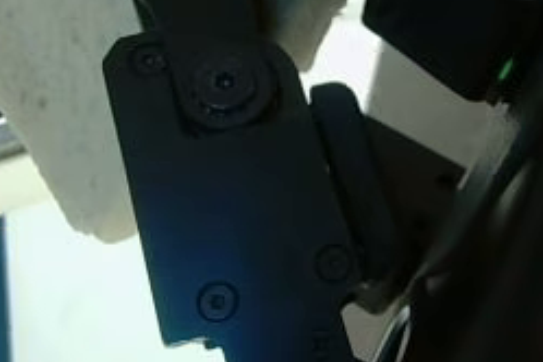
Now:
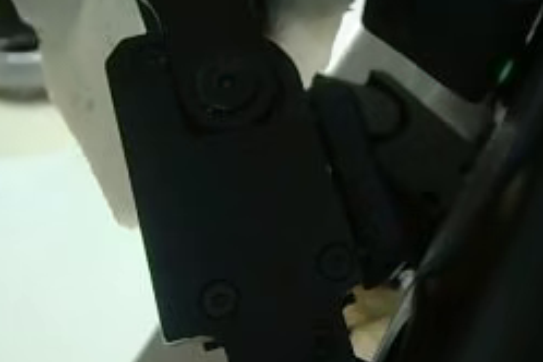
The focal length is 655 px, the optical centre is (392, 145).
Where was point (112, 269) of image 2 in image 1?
hidden
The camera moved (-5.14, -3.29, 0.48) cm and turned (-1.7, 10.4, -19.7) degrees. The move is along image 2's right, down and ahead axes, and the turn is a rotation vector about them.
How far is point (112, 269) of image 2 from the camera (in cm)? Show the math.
In image 1: hidden, so can't triangulate
Depth ≈ 51.7 cm
